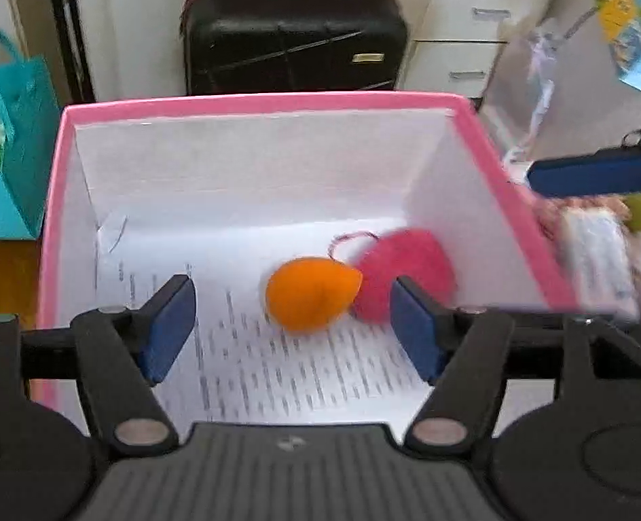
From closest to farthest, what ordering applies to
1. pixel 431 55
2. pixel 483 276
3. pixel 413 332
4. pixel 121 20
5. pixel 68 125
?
pixel 413 332, pixel 68 125, pixel 483 276, pixel 121 20, pixel 431 55

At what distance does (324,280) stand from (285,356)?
5.1cm

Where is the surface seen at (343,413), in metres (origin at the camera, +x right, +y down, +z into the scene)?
(0.013, 0.084, 0.270)

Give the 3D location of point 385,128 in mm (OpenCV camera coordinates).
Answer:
(35, -69, 261)

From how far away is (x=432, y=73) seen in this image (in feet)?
3.764

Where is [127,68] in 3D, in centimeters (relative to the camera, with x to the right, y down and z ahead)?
(-38.7, -37.6, 91.3)

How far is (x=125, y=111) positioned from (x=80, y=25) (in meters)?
0.786

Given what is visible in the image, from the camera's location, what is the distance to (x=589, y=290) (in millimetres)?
302

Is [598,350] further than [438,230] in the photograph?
No

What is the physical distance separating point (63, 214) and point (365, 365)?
0.592 ft

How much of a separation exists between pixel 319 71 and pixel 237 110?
57.0 centimetres

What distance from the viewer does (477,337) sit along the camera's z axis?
9.3 cm

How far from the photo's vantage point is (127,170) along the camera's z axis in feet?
0.809

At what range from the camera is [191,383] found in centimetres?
26.3

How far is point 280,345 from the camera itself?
28.5 cm

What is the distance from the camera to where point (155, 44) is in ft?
2.897

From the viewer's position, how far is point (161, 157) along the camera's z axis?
0.802ft

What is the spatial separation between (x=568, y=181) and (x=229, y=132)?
0.158 m

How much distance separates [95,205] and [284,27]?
52.7 centimetres

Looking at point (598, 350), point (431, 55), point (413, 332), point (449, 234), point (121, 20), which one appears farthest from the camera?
point (431, 55)

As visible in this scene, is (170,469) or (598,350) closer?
(170,469)

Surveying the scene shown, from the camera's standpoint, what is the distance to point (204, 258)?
30.1cm

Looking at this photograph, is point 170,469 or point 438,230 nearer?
point 170,469
